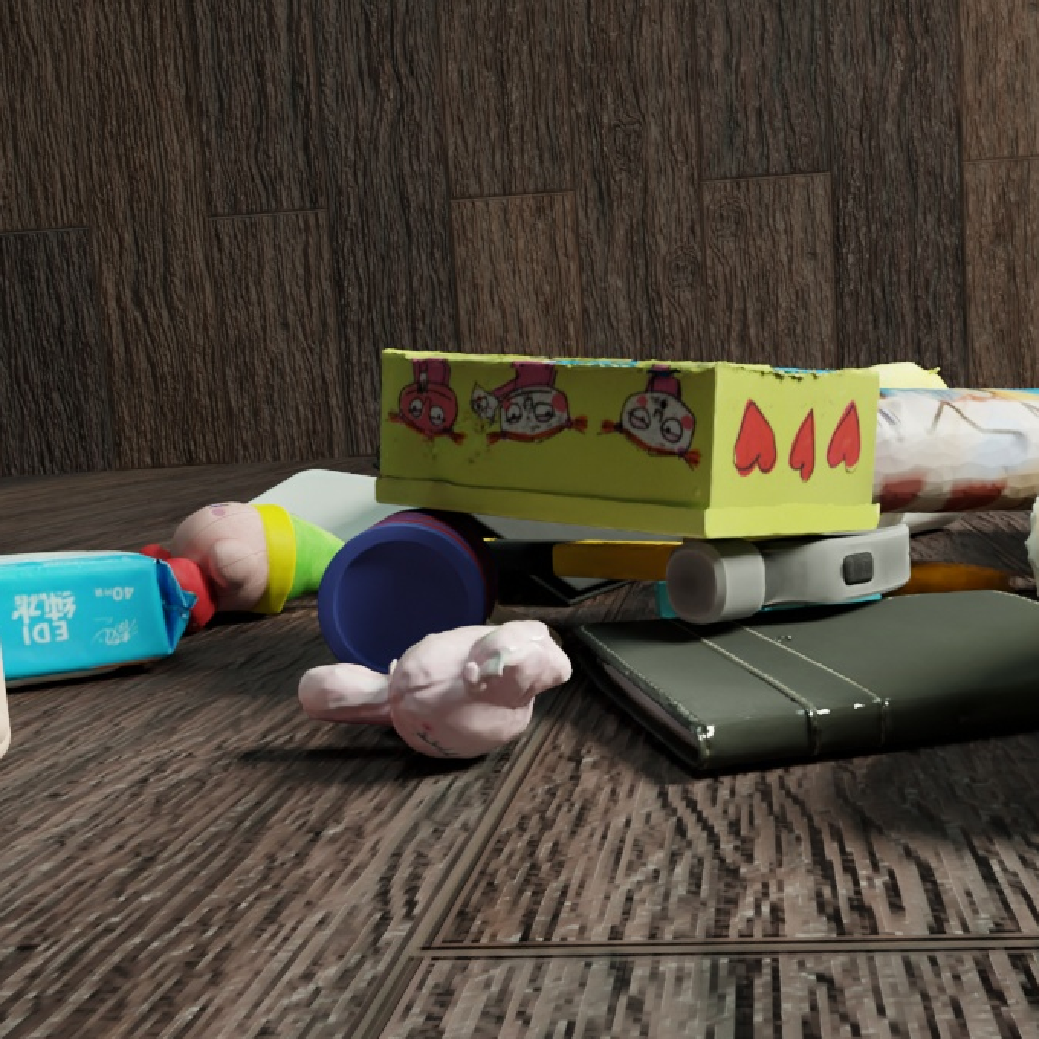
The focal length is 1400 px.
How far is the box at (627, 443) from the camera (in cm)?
64.6
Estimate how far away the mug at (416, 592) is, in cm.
65.8
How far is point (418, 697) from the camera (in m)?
0.49
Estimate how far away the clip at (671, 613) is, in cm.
78.5
